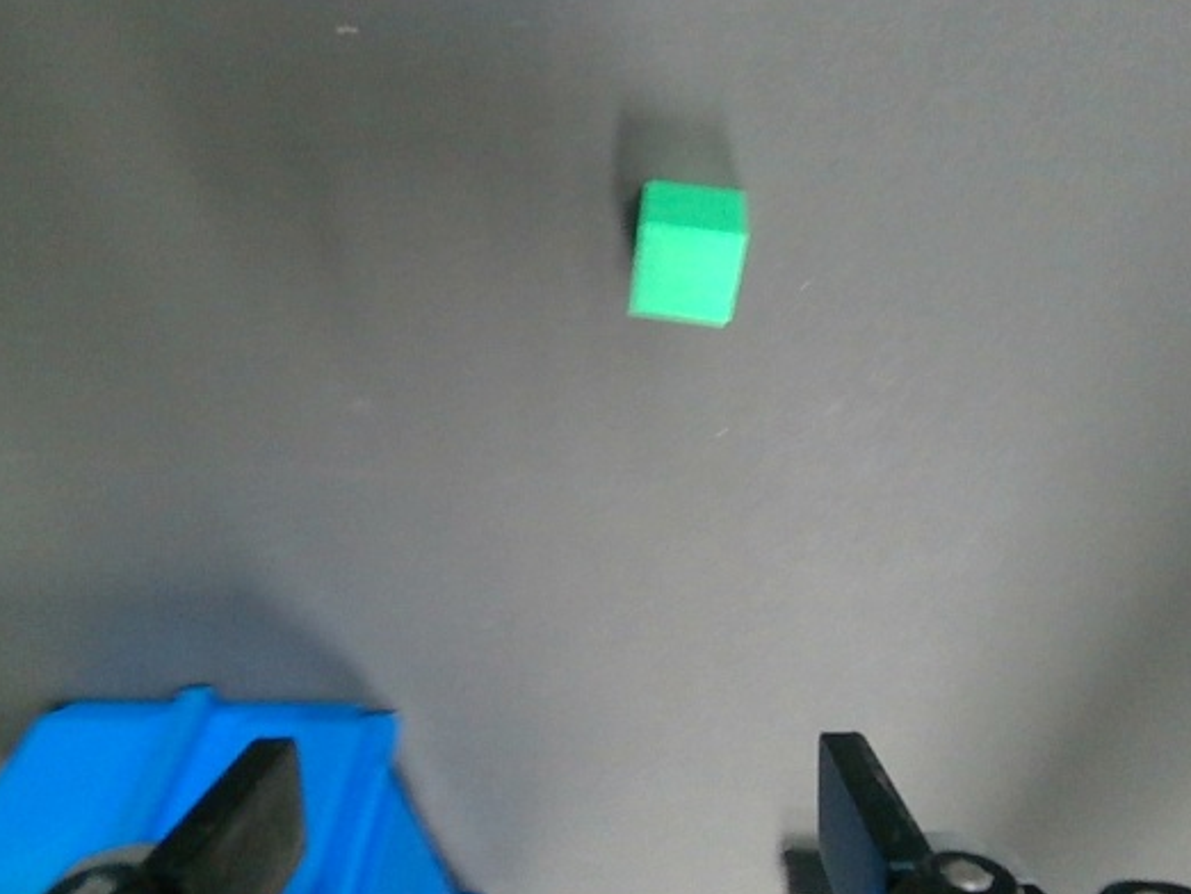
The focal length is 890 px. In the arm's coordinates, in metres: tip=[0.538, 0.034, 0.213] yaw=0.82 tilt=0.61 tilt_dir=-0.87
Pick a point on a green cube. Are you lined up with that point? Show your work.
Green cube: pixel (690, 252)
Going straight down, the gripper lands at: (631, 244)
Error right in the picture ≈ 0.022 m
Error up in the picture ≈ 0.013 m
Picture right, in the arm's axes = (cos(yaw), sin(yaw)) = (cos(0.82), sin(0.82)) = (0.682, 0.731)
Picture up, in the arm's axes = (-sin(yaw), cos(yaw)) = (-0.731, 0.682)
Move = error right × picture right + error up × picture up = 0.022 × (0.682, 0.731) + 0.013 × (-0.731, 0.682) = (0.006, 0.025) m
Target = tip + move = (0.538, 0.034) + (0.006, 0.025) = (0.544, 0.059) m
Length of the move = √(0.006² + 0.025²) = 0.026 m
Lined up (within 0.02 m)? 0.026 ≥ 0.02, so no
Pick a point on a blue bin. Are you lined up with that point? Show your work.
Blue bin: pixel (338, 886)
Going straight down, the gripper lands at: (631, 244)
Error right in the picture ≈ -0.154 m
Error up in the picture ≈ -0.319 m
Picture right, in the arm's axes = (cos(yaw), sin(yaw)) = (cos(0.82), sin(0.82)) = (0.682, 0.731)
Picture up, in the arm's axes = (-sin(yaw), cos(yaw)) = (-0.731, 0.682)
Move = error right × picture right + error up × picture up = -0.154 × (0.682, 0.731) + (-0.319) × (-0.731, 0.682) = (0.128, -0.330) m
Target = tip + move = (0.538, 0.034) + (0.128, -0.330) = (0.666, -0.296) m
Length of the move = √(0.128² + (-0.330)²) = 0.354 m
Lined up (within 0.02 m)? 0.354 ≥ 0.02, so no
